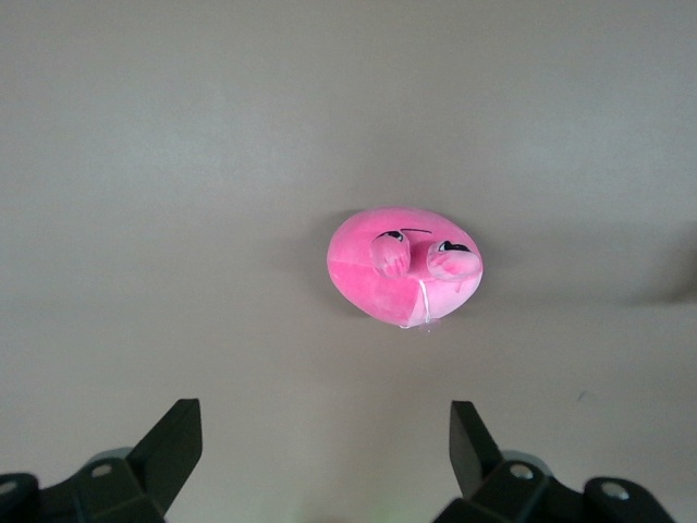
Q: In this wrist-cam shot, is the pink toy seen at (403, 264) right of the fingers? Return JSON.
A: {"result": true}
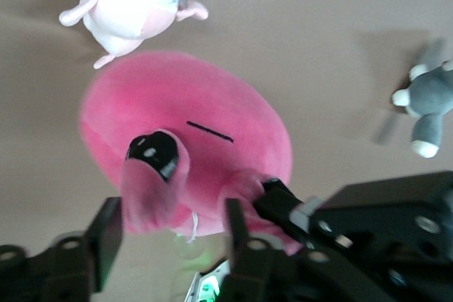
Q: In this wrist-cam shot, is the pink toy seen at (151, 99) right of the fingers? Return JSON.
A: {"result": false}
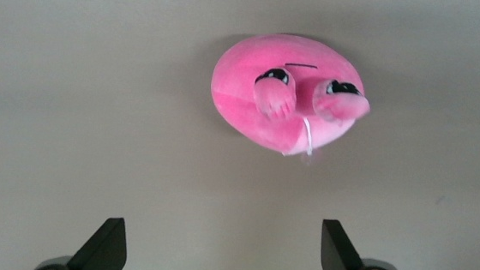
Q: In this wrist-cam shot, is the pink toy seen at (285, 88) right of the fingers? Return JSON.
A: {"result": true}
